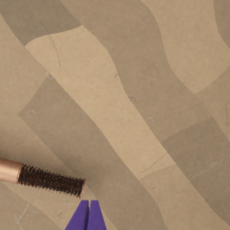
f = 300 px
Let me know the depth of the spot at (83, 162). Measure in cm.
17.5 centimeters
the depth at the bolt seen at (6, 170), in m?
0.160 meters
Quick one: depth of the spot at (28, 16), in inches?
5.7 inches
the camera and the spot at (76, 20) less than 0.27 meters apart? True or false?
True
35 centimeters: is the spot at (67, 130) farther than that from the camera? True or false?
False
